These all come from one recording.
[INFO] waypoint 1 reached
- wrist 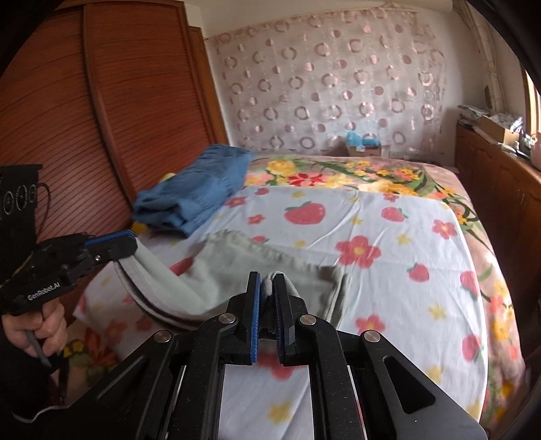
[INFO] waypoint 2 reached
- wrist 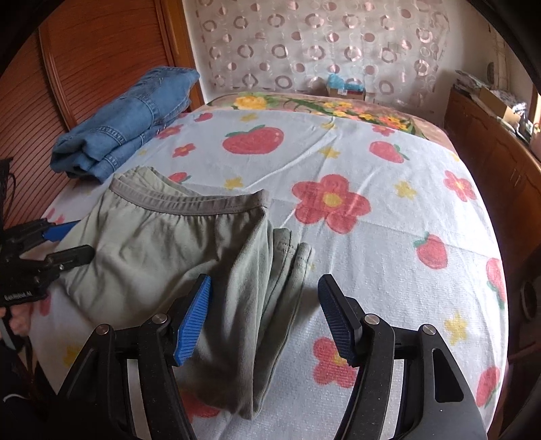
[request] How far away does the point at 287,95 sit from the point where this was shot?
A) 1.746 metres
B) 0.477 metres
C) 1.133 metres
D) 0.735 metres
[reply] C
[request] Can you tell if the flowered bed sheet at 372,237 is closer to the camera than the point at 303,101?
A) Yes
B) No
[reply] A
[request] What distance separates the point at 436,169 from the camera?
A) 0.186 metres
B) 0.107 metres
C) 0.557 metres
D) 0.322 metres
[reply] A
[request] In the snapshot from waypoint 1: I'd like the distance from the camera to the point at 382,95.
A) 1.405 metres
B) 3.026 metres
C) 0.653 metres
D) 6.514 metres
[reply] A
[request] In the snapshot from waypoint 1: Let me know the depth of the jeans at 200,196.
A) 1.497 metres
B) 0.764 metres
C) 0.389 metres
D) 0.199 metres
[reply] C
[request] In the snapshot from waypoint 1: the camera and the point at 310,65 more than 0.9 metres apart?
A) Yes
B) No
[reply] A
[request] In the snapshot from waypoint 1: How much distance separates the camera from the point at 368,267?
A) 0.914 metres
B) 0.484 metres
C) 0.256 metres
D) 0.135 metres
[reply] C
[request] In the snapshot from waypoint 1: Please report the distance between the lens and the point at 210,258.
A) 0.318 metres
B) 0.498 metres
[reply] A
